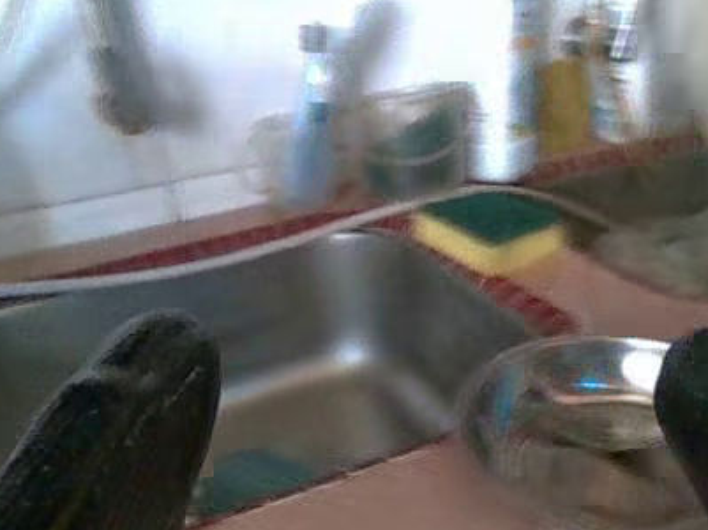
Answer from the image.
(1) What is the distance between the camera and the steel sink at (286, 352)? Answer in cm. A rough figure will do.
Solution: about 64 cm
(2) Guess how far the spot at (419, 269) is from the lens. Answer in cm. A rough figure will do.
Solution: about 57 cm
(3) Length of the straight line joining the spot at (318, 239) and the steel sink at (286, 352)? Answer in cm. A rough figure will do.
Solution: about 11 cm
